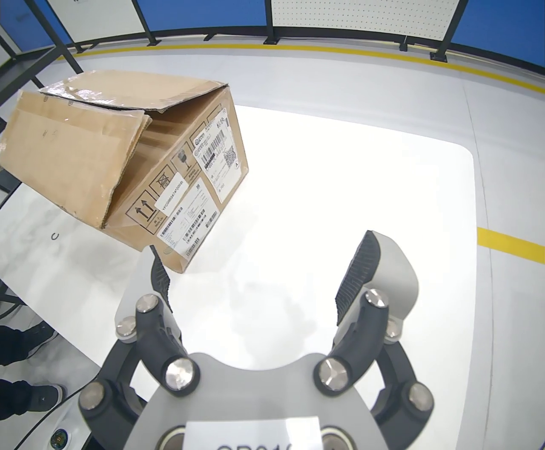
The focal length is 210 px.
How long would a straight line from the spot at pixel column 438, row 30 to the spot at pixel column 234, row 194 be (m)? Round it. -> 2.36
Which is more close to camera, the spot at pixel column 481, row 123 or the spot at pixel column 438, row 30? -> spot at pixel column 481, row 123
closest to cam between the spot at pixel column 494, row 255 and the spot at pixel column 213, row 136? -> spot at pixel column 213, row 136
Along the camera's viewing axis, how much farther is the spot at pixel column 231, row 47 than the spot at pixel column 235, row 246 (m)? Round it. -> 1.68
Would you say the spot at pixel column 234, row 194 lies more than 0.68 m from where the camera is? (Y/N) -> N.
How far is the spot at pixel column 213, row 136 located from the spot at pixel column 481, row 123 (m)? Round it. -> 1.82
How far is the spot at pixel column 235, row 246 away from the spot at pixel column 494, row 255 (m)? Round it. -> 1.17
